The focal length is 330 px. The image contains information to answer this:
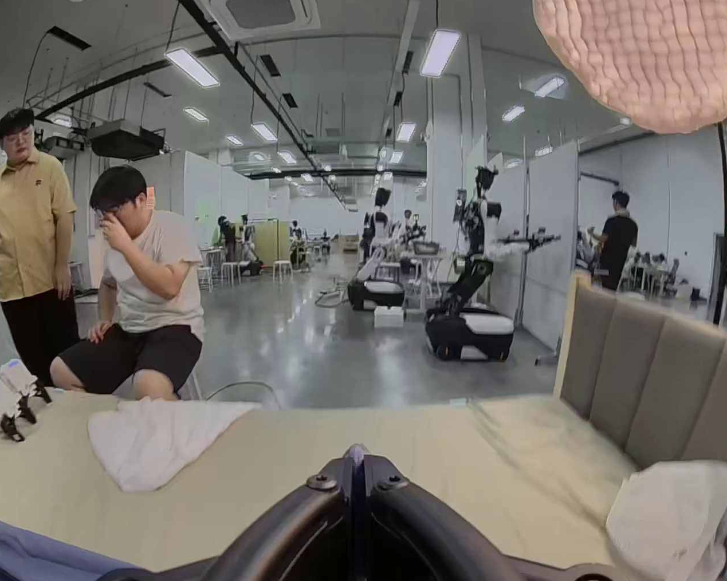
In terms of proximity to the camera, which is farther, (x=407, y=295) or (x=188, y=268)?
(x=407, y=295)

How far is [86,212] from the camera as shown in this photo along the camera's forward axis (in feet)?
15.672

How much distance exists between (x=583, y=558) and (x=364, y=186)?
7356mm

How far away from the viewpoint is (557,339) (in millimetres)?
2386

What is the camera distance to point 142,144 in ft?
17.633

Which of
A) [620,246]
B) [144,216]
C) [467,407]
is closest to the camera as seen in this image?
[467,407]

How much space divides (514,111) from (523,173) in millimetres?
4220

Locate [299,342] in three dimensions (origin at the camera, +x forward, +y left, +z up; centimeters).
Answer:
(292.5, 58.5, -47.4)

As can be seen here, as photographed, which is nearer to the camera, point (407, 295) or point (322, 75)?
point (407, 295)

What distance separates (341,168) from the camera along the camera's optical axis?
7273 millimetres

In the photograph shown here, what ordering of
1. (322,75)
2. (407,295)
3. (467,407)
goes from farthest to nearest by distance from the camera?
(322,75) → (407,295) → (467,407)

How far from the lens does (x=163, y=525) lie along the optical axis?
1.300ft

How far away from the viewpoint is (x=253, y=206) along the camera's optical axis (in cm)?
713.2

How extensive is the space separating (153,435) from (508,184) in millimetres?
3855

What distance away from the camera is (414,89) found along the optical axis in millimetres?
5895

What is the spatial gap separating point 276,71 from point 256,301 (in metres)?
4.931

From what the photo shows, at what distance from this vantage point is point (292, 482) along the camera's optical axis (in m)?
0.556

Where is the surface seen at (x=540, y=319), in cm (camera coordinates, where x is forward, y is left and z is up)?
(274.9, -165.3, -24.1)

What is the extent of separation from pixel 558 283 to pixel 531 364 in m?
0.713

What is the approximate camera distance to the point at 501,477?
544mm

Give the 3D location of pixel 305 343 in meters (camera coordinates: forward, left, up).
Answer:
(2.888, 0.525, -0.478)

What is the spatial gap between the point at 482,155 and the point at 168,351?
3.635 meters

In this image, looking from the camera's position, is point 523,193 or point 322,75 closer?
point 523,193
